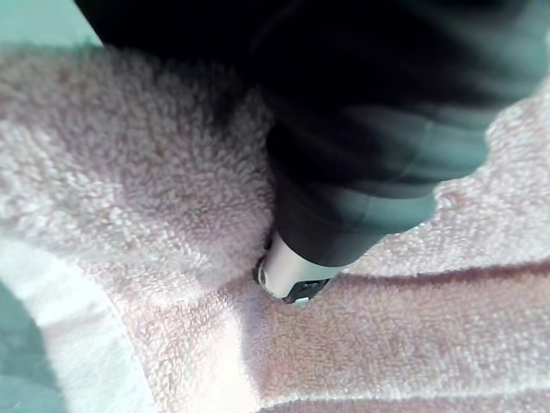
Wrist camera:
**Can you tell how far the pink towel at <129, 215> is from the camera in centimeters? Roughly is fine.**
~9 cm

**Checking: how far is pixel <371, 260> from my camera right now in centimeters? Roughly is fine.**
~8 cm

**Pixel <97, 26> or pixel <64, 18>, which one's closer?**
Pixel <97, 26>

